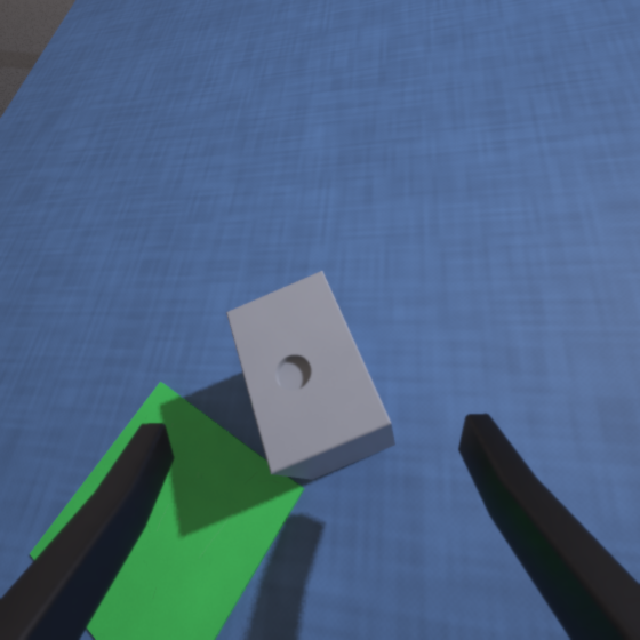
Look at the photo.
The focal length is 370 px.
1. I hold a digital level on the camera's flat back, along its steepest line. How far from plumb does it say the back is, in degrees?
63 degrees
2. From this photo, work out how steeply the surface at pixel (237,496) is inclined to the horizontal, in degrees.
0 degrees
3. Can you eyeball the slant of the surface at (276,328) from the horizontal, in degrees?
0 degrees
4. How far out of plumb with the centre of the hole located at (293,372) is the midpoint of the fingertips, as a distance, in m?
0.027 metres
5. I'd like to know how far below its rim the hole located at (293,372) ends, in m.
0.004 metres
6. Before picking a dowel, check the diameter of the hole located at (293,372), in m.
0.013 metres
